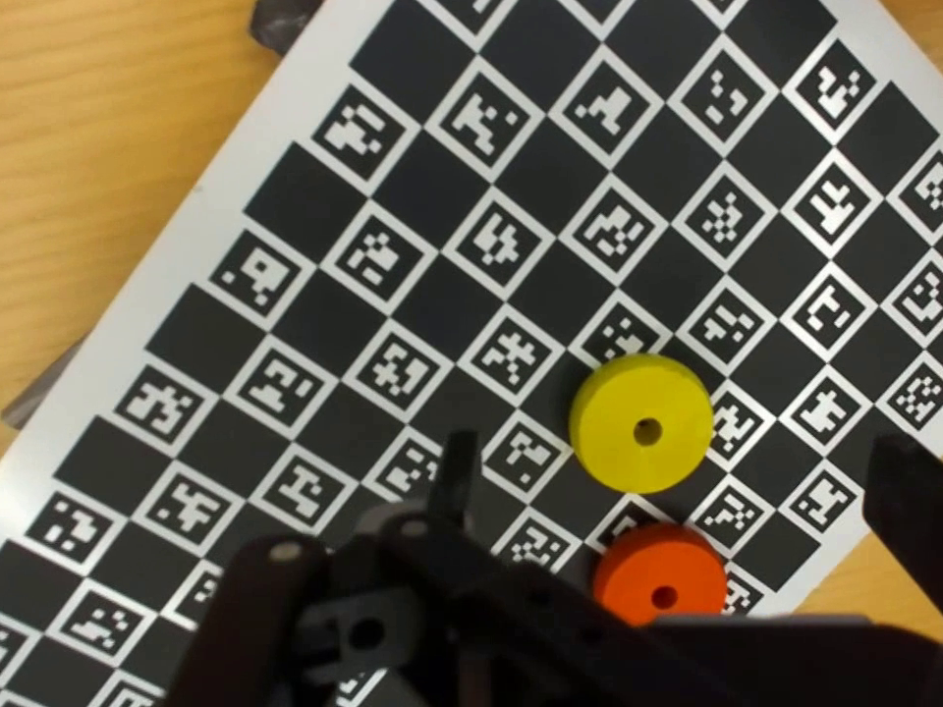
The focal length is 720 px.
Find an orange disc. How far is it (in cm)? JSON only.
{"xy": [658, 572], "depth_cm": 19.5}
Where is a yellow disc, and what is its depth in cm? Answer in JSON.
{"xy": [640, 418], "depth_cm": 18.0}
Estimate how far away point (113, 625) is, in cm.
18.7
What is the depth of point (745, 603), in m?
0.215
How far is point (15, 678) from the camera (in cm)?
18.7
